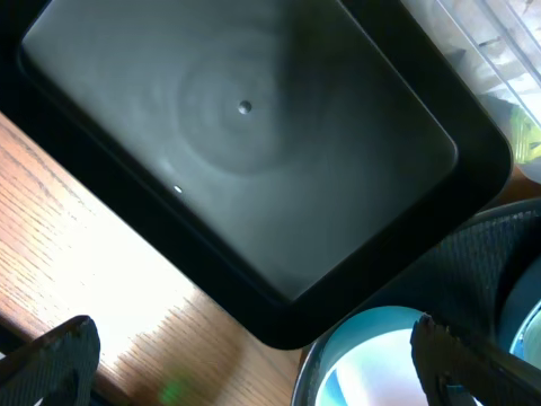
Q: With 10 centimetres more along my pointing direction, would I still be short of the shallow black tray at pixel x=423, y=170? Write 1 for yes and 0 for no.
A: 1
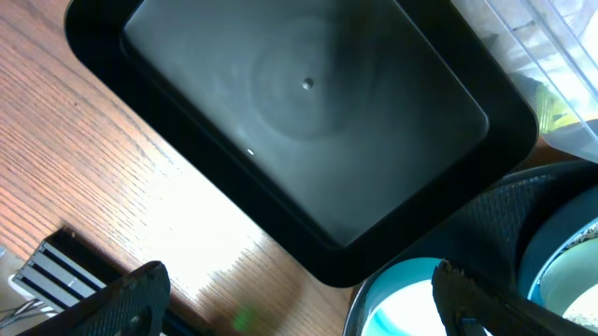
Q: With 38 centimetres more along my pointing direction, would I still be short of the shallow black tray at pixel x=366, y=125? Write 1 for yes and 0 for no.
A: 0
